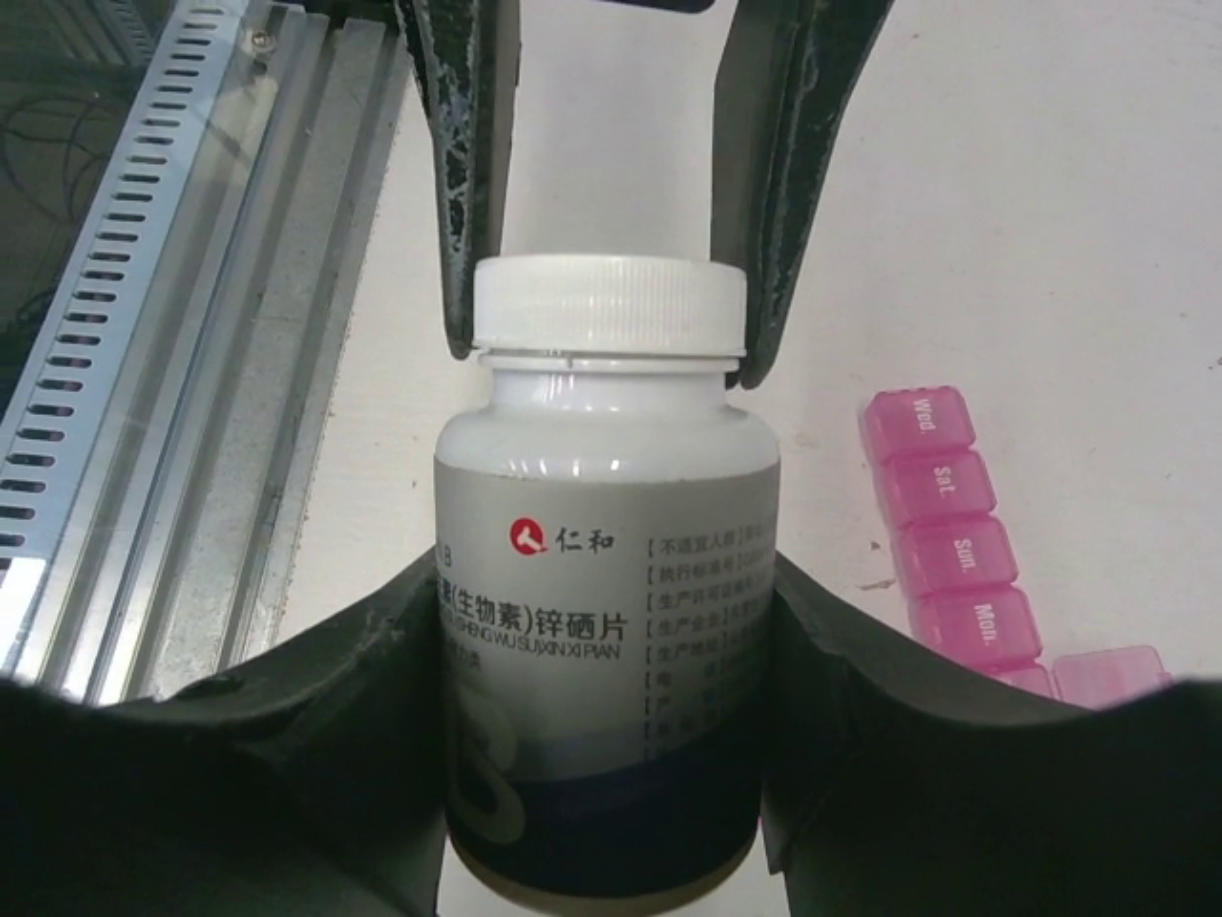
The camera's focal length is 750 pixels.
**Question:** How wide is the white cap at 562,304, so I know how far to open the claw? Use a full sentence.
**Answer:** The span of the white cap at 562,304 from edge to edge is 1 centimeter.

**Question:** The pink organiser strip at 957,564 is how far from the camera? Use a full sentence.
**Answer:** The estimated depth of the pink organiser strip at 957,564 from the camera is 28 centimeters.

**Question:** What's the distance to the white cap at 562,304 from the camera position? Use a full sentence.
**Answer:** Measured from the camera, the white cap at 562,304 is 9 centimeters away.

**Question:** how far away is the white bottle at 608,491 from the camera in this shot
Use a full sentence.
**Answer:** The estimated depth of the white bottle at 608,491 from the camera is 9 centimeters.

